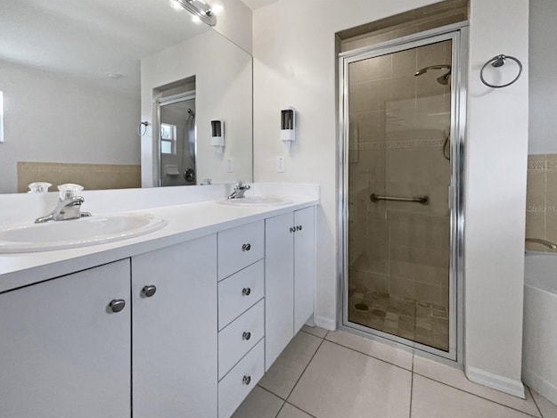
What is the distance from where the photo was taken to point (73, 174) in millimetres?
1036

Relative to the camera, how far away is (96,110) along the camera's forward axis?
1082 mm

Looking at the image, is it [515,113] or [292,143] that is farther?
[292,143]

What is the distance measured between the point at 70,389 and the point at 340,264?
1.52m

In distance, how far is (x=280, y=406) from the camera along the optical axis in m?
1.19

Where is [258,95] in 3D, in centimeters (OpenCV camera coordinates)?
(-16, -88, 201)

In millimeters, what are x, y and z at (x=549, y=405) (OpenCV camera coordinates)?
(1244, 904, 1186)

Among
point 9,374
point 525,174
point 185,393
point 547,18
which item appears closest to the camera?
point 9,374

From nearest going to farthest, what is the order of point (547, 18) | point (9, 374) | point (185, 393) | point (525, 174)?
1. point (9, 374)
2. point (185, 393)
3. point (525, 174)
4. point (547, 18)

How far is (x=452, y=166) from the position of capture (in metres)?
1.48

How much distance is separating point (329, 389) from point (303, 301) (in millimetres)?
475

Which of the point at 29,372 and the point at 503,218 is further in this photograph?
the point at 503,218

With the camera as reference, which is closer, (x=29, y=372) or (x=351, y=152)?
(x=29, y=372)

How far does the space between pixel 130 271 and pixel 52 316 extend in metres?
0.17

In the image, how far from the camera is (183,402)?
31.1 inches

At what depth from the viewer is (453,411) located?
1.16m

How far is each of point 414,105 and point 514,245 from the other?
94 centimetres

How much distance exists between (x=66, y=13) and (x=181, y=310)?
1210 mm

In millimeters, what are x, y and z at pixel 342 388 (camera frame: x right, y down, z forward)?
(322, 899, 1291)

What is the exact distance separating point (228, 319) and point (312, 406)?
0.64 m

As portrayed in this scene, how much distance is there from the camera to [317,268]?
71.4 inches

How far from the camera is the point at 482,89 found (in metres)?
1.27

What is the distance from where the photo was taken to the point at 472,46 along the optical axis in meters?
1.28
